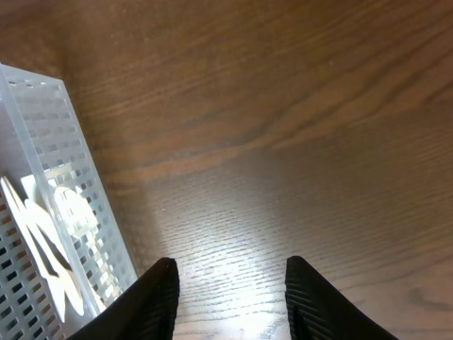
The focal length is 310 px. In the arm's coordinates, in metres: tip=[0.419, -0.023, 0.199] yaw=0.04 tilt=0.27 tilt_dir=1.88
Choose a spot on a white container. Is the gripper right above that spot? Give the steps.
White container: pixel (4, 127)
Spot straight below the gripper: (243, 168)
Offset right in the image ~ -0.248 m
Offset up in the image ~ 0.038 m
Image right, in the arm's axes = (cos(yaw), sin(yaw)) = (cos(0.04), sin(0.04)) = (0.999, 0.040)
Image up, in the arm's axes = (-sin(yaw), cos(yaw)) = (-0.040, 0.999)
Move = offset right * image right + offset up * image up = -0.248 * (0.999, 0.040) + 0.038 * (-0.040, 0.999) = (-0.249, 0.028) m
Goal = tip + move = (0.419, -0.023) + (-0.249, 0.028) = (0.170, 0.005) m
Distance to move = sqrt((-0.249)**2 + 0.028**2) = 0.251 m
Lined up (within 0.02 m)? 0.251 >= 0.02, so no
